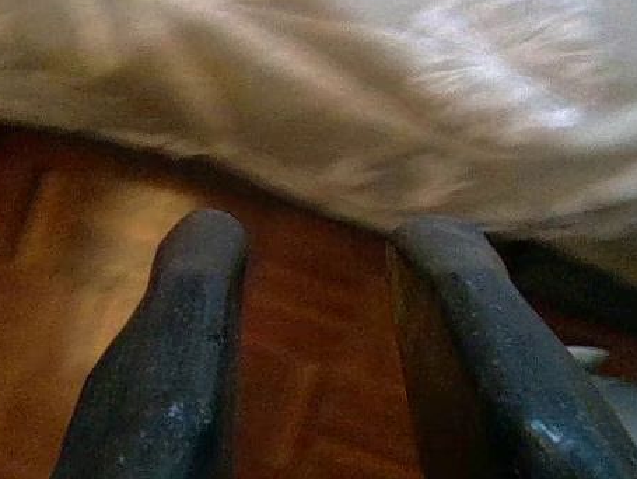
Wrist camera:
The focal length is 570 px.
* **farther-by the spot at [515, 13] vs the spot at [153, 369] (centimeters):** 21.2
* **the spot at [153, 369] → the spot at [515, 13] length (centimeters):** 26.9
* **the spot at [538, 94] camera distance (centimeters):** 27.4
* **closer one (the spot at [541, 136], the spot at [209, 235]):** spot at [209, 235]
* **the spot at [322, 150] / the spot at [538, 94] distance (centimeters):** 11.0
